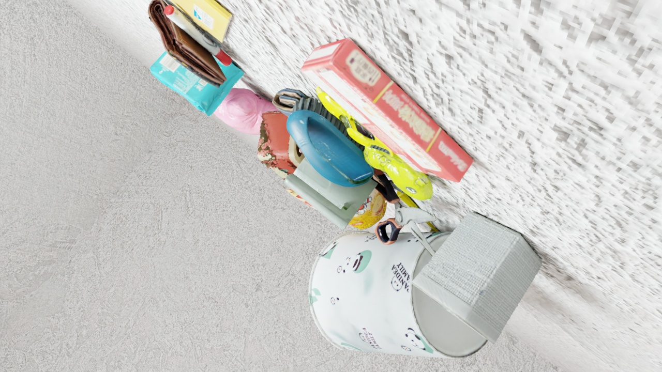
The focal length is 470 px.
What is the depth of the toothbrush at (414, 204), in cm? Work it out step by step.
Edge pixels: (399, 191), (437, 231)
Physical size across the view ≈ 9.8 cm
Size in the image = √((437 - 399)² + (231 - 191)²) = 55 px
Depth = focal length × physical size / size in the image = 470 × 9.8 / 55 = 83.7 cm
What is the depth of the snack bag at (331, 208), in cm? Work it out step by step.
Edge pixels: (284, 179), (371, 193)
Physical size across the view ≈ 15.1 cm
Size in the image = √((371 - 284)² + (193 - 179)²) = 88 px
Depth = focal length × physical size / size in the image = 470 × 15.1 / 88 = 80.6 cm
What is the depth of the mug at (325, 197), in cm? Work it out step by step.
Edge pixels: (301, 162), (360, 207)
Physical size across the view ≈ 10.4 cm
Size in the image = √((360 - 301)² + (207 - 162)²) = 74 px
Depth = focal length × physical size / size in the image = 470 × 10.4 / 74 = 66.1 cm
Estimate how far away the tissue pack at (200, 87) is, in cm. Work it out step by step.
Edge pixels: (163, 52), (225, 97)
Physical size across the view ≈ 12.3 cm
Size in the image = √((225 - 163)² + (97 - 52)²) = 77 px
Depth = focal length × physical size / size in the image = 470 × 12.3 / 77 = 75.1 cm
